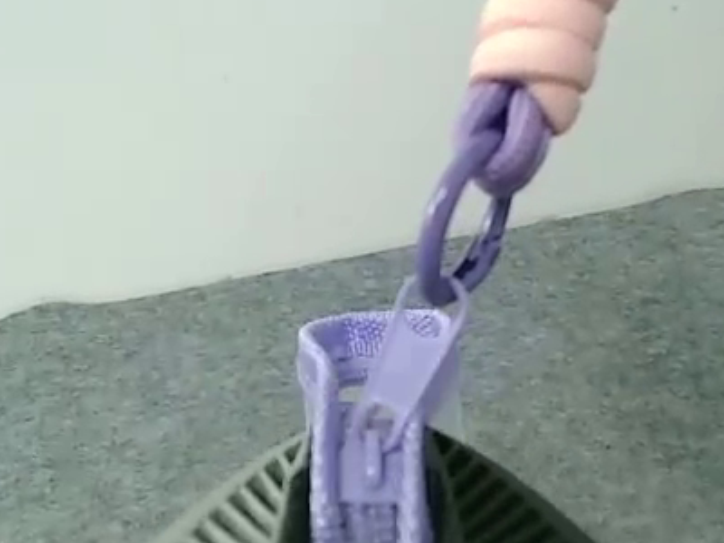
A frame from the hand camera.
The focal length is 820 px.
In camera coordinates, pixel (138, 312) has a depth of 50 cm.
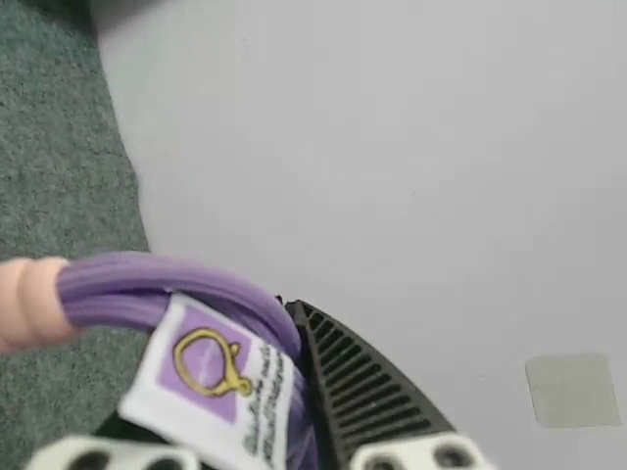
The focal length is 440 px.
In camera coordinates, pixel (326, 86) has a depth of 42 cm.
